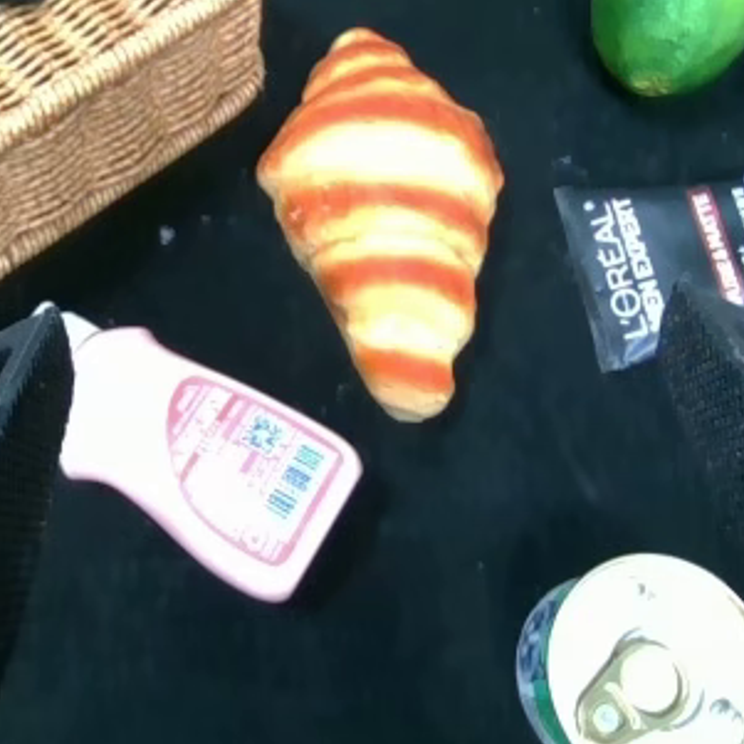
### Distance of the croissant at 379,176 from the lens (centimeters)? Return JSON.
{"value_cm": 25.9}

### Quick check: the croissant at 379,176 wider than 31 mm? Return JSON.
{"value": true}

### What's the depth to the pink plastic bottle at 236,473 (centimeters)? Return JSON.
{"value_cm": 23.3}

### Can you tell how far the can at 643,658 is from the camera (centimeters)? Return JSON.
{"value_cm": 22.1}

